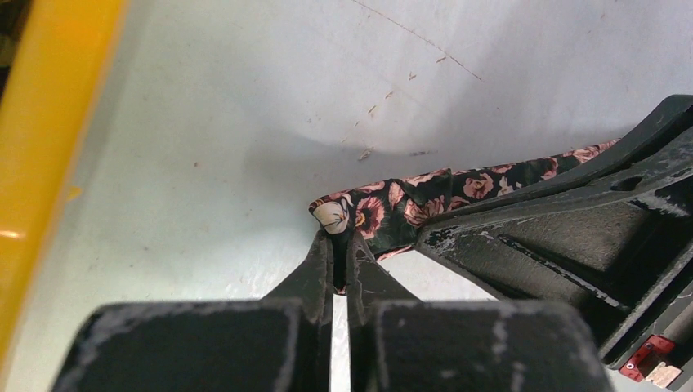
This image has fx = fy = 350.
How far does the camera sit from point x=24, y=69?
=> Roughly 62 millimetres.
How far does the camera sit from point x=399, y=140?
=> Roughly 172 millimetres.
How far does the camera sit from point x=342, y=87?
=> Roughly 155 millimetres.
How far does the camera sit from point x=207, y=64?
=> Roughly 130 millimetres.
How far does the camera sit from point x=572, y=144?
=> Roughly 228 millimetres.
